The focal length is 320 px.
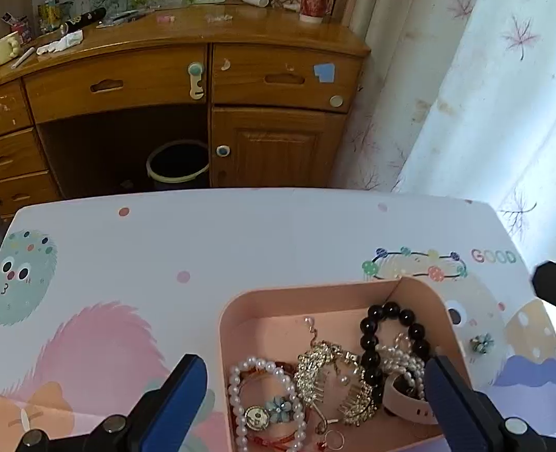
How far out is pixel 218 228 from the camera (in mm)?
318

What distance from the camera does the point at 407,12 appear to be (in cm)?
48.3

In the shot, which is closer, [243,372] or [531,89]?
[243,372]

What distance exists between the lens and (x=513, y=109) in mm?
343

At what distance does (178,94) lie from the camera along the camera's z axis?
676 mm

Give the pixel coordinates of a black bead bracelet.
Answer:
(369, 339)

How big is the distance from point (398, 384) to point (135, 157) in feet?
4.083

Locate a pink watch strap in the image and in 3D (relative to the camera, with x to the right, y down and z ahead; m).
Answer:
(404, 399), at (0.078, 0.107, 0.167)

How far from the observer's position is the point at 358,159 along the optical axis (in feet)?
2.407

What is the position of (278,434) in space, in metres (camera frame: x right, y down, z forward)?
(-0.003, 0.147, 0.193)

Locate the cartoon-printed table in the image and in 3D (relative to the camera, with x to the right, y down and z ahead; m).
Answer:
[220, 246], at (-0.055, 0.018, 0.305)

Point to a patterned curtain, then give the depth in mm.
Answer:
(546, 78), 287 mm

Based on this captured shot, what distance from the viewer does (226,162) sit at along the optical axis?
836 mm

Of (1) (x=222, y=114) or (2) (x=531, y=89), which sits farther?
(1) (x=222, y=114)

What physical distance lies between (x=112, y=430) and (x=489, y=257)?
41.0 cm

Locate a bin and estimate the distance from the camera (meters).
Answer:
[178, 164], 1.088 meters

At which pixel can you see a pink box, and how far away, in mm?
(261, 307), 240 mm

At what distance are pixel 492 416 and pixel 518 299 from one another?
1.080 ft

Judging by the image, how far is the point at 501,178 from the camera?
0.391m

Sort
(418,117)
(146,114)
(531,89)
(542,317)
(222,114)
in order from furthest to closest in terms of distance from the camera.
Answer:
(146,114) > (222,114) > (418,117) > (531,89) > (542,317)

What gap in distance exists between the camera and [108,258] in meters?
0.283

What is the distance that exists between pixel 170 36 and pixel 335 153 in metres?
0.520

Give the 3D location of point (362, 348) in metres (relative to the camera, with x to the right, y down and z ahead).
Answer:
(0.067, 0.097, 0.235)
